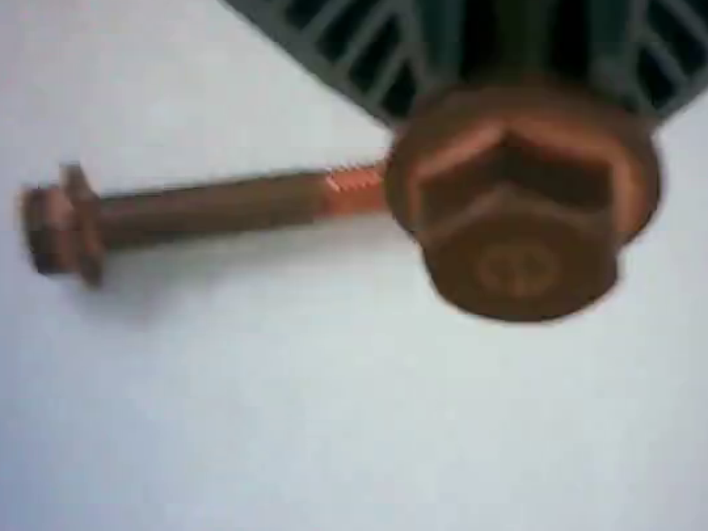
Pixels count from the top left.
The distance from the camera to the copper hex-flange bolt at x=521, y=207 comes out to 2.5 inches.
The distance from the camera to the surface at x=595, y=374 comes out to 9.2 inches.
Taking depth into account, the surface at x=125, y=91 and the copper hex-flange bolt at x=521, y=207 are 6.9 inches apart.
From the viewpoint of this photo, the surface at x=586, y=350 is 9.0 inches away.
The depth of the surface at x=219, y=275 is 8.9 inches.
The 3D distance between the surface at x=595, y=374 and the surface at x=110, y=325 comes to 7.5 inches.
